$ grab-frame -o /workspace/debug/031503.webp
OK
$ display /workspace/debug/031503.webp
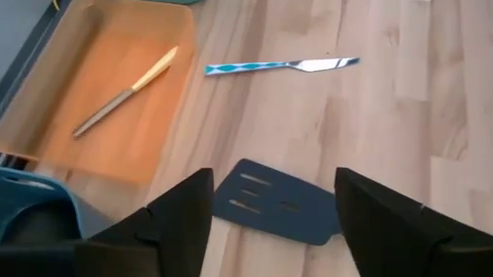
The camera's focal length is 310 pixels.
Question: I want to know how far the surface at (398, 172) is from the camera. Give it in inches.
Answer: 15.4 inches.

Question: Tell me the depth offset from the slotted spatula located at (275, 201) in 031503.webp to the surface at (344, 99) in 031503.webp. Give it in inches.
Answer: 2.4 inches.

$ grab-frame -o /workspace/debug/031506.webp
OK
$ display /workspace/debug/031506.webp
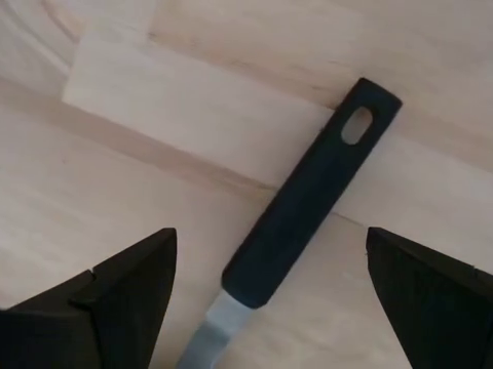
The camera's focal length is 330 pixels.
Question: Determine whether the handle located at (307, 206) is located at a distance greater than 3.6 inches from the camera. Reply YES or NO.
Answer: YES.

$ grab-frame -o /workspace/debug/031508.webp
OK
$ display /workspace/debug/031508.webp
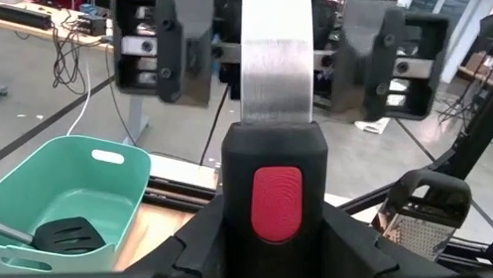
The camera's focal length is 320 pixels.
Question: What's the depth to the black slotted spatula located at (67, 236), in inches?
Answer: 19.8 inches.

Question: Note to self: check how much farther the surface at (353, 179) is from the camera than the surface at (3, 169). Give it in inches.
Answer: 35.6 inches.

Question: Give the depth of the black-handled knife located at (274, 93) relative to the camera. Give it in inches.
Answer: 3.1 inches.

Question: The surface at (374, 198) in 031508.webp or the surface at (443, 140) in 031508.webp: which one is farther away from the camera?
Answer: The surface at (443, 140) in 031508.webp.

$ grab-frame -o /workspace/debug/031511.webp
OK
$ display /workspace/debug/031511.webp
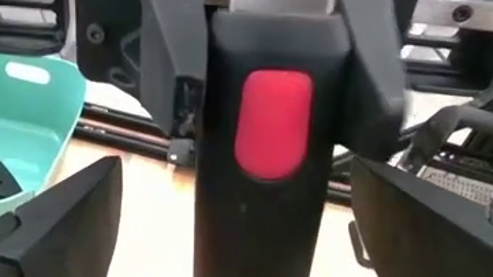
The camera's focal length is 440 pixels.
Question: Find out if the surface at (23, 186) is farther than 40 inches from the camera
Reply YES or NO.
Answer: NO.

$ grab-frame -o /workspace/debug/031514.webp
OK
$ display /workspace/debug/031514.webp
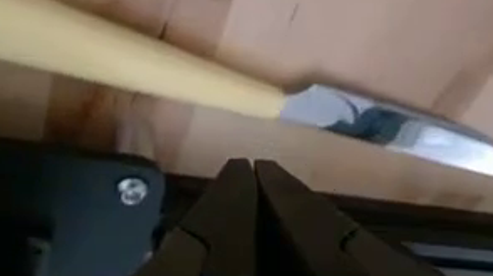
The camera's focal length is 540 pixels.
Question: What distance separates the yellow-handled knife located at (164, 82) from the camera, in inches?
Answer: 6.1 inches.

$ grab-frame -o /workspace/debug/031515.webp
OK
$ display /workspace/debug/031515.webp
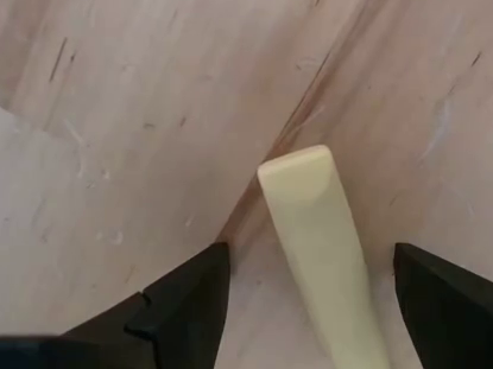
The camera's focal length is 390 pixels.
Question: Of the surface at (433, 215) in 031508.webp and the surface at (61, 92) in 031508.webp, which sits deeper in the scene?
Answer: The surface at (61, 92) in 031508.webp.

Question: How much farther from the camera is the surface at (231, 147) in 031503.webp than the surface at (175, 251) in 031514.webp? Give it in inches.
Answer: 13.6 inches.

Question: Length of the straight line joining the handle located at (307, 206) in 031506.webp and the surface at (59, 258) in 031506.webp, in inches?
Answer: 5.6 inches.

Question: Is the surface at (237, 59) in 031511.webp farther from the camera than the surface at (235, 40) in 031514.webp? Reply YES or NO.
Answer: NO.

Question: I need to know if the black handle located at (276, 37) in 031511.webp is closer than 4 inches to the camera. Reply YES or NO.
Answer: YES.

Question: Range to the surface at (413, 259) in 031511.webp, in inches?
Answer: 3.4 inches.

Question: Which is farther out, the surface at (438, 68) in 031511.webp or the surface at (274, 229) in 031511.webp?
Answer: The surface at (438, 68) in 031511.webp.

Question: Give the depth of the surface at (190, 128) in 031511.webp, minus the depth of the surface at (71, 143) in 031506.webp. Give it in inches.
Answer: -4.2 inches.

